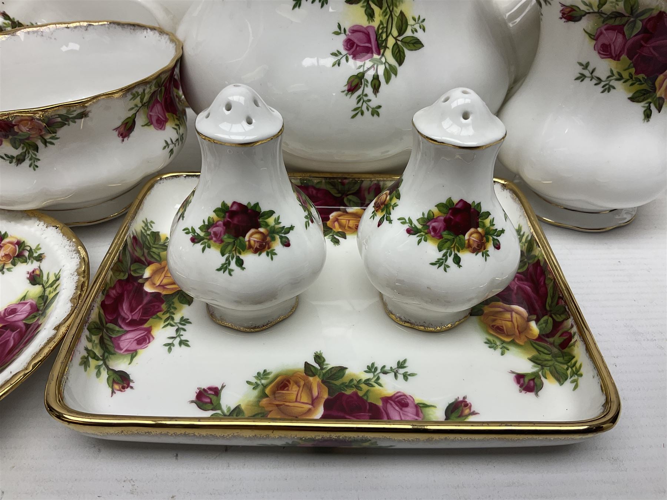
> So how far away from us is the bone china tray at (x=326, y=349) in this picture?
about 23.4 centimeters
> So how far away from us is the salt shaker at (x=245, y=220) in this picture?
about 21.6 centimeters
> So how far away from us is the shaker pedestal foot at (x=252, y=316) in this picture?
about 23.6 centimeters
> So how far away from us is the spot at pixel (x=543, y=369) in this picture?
about 22.7 centimeters
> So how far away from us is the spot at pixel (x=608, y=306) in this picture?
about 26.5 centimeters
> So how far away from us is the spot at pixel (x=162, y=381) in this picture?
about 22.2 centimeters
